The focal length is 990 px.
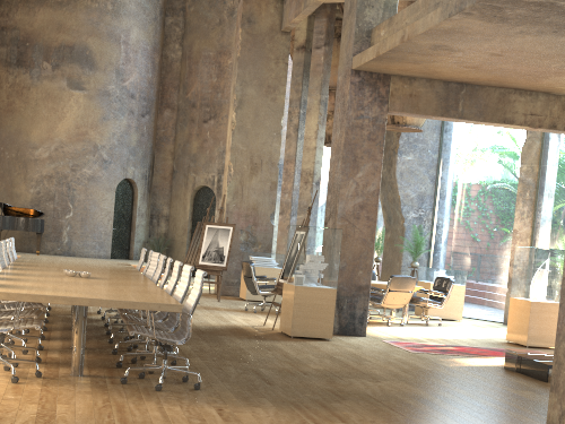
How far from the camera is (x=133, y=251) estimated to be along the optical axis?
92.7 feet

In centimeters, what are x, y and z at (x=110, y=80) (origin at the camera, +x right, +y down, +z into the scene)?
(-469, -353, 2738)

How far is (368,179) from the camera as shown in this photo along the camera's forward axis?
14689mm

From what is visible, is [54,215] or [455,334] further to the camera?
[54,215]

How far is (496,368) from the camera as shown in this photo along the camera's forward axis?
477 inches

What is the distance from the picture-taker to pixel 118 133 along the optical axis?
27.6 metres

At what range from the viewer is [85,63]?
2705 centimetres

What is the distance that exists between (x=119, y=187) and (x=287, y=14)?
899cm

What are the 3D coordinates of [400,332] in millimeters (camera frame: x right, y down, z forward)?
(1897, 1946, 15894)

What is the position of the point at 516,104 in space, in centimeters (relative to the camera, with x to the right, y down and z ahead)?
(350, -158, 1516)

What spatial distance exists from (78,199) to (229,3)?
6.89m

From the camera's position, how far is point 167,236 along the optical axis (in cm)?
2939

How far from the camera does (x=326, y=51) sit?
2084 centimetres

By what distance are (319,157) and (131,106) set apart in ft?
28.8

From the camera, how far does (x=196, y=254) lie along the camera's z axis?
21.7m

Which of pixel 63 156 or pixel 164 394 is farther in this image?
pixel 63 156

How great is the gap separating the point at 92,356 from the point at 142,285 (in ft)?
2.91

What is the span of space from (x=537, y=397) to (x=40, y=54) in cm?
2024

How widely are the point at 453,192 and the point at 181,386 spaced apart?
29.1 meters

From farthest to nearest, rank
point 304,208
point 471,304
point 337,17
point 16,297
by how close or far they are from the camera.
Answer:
point 471,304 > point 337,17 > point 304,208 > point 16,297

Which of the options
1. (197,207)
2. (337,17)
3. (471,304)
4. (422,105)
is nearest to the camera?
(422,105)

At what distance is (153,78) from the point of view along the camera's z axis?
28693 mm

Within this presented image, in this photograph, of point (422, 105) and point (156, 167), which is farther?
point (156, 167)
